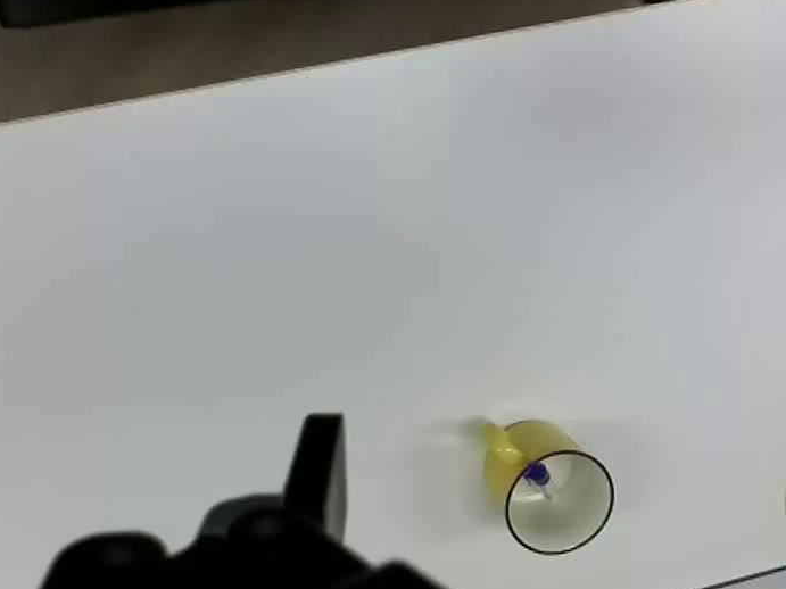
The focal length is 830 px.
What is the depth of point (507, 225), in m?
0.708
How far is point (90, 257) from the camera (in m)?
0.648
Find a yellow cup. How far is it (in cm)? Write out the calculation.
Position in the image: (552, 486)
Opposite edges: (547, 421), (550, 553)
Size in the image = √((550 − 547)² + (553 − 421)²) = 132 px
Actual size ≈ 11.7 cm
Distance from the camera = focal length × actual size ÷ size in the image = 830 × 11.7 ÷ 132 = 73.6 cm
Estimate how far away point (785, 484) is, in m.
0.848
